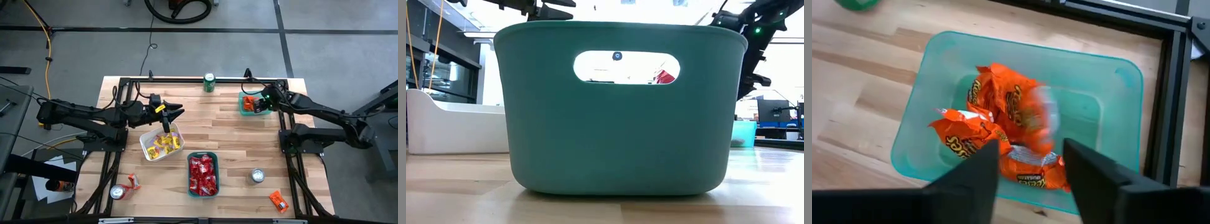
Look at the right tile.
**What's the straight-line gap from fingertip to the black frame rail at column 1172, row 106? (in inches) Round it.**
7 inches

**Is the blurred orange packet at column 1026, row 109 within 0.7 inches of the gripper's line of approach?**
yes

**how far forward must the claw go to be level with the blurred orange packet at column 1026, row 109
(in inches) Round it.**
3 inches

